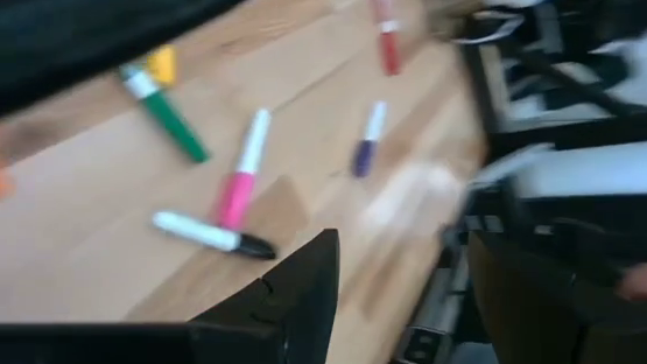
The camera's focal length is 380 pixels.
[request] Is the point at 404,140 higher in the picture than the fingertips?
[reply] Yes.
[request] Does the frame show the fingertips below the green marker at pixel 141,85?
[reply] Yes.
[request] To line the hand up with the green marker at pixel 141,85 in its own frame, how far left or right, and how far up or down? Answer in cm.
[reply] You'd move 13.3 cm left and 3.6 cm up.
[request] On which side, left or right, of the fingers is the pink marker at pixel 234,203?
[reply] I'd say left.
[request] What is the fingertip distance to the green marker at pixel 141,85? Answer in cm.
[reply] My estimate: 17.5 cm.
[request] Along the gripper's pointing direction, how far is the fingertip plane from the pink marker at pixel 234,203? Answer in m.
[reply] 0.125 m ahead.
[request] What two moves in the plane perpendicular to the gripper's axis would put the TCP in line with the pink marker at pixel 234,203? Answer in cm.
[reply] You'd move 9.9 cm left and 3.9 cm down.
